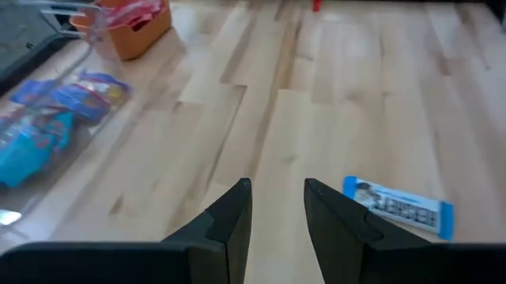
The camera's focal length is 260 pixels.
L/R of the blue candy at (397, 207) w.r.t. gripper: right
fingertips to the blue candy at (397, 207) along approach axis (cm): 9.4
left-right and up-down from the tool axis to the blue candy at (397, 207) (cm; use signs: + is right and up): [11.3, -7.2]
